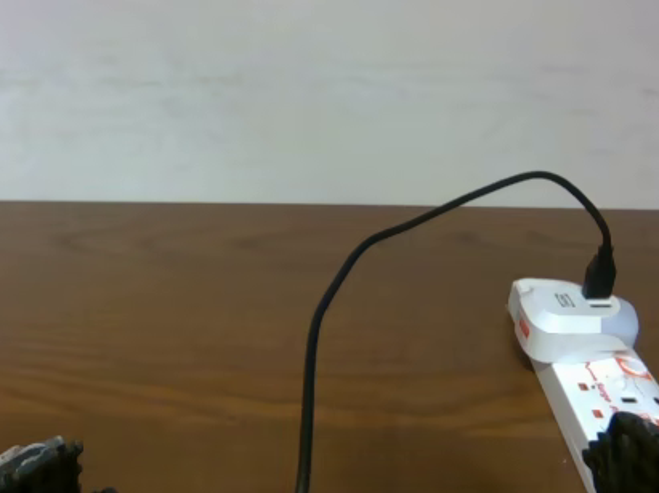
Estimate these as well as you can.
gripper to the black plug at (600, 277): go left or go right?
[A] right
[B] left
A
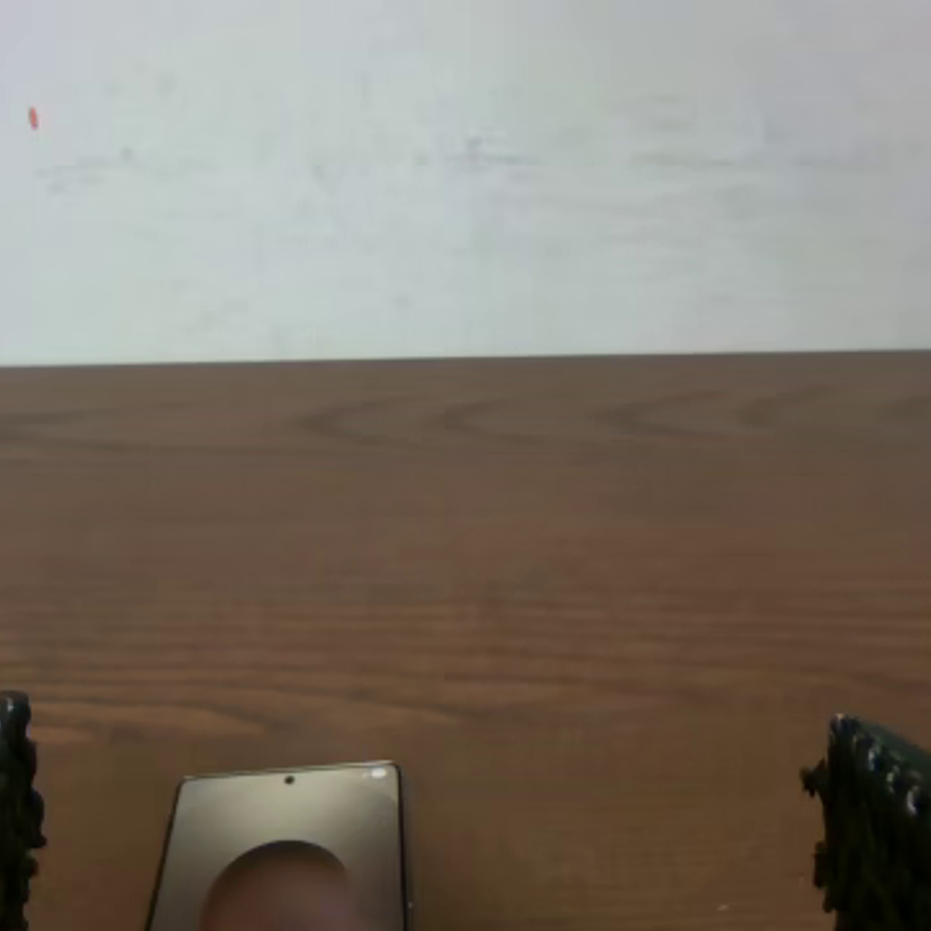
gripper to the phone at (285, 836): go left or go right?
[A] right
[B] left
B
